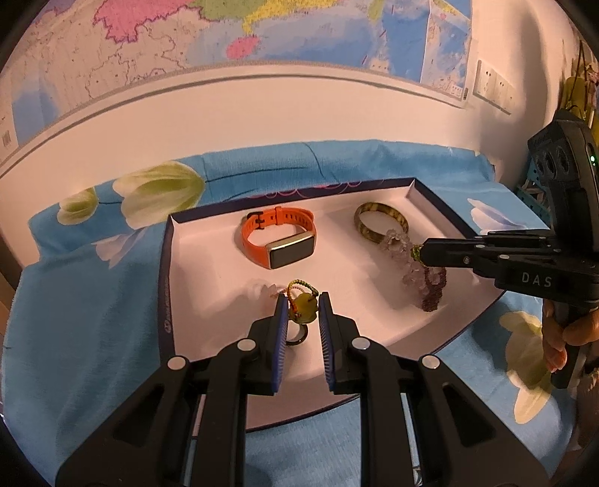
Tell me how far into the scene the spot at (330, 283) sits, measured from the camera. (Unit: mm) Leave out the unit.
185
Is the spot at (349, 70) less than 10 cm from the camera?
No.
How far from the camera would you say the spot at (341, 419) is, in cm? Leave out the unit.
11.0
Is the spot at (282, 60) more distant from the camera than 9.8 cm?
Yes.
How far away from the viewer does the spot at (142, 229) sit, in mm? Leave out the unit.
213
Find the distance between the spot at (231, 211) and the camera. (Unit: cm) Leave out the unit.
21.5
